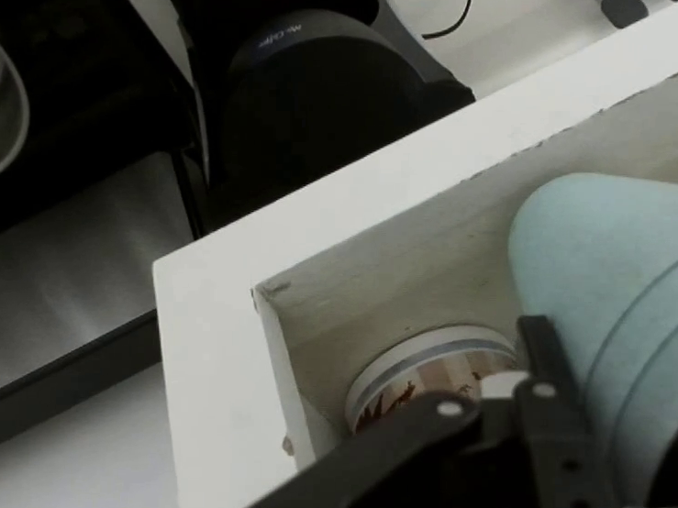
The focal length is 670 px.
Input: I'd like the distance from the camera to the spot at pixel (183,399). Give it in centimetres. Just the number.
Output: 23.5
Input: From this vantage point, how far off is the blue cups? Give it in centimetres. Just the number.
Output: 11.6
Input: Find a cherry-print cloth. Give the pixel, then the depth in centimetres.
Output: Not in the image
